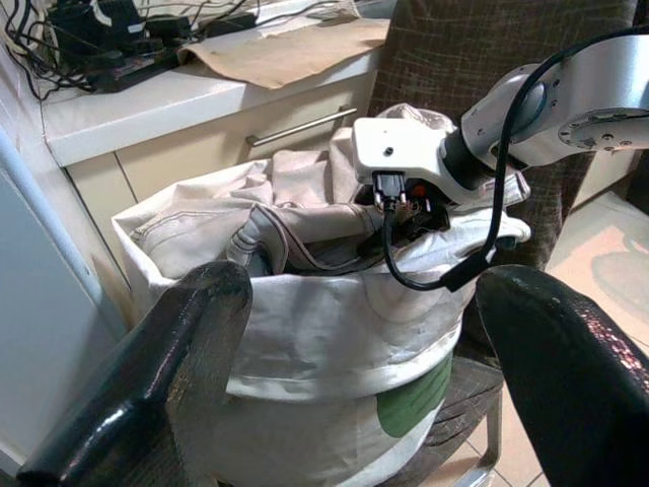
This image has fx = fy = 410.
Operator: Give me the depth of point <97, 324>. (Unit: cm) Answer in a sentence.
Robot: Point <97, 324> appears at a camera distance of 35 cm.
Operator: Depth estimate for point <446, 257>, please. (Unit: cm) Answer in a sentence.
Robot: In this image, the depth of point <446, 257> is roughly 38 cm.
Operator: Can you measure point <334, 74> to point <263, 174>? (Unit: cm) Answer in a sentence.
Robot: In the real scene, point <334, 74> and point <263, 174> are separated by 21 cm, point to point.
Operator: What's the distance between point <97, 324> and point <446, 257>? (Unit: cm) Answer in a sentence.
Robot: The real-world distance between point <97, 324> and point <446, 257> is approximately 31 cm.
